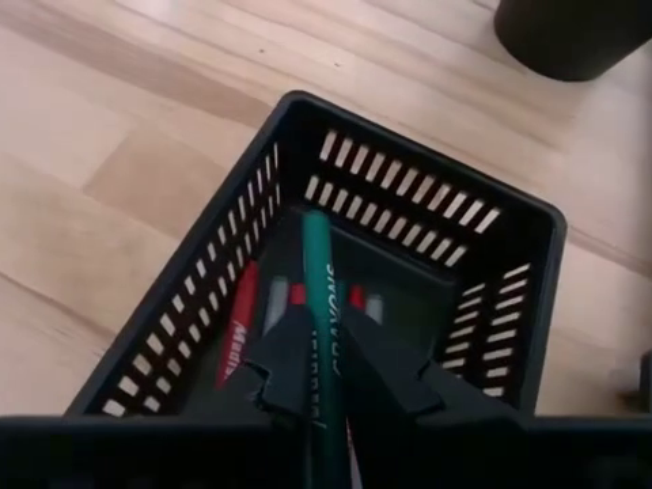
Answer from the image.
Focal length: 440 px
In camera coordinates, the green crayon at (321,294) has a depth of eleven centimetres.
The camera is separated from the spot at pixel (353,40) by twenty-seven centimetres.
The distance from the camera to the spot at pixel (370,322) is ten centimetres.
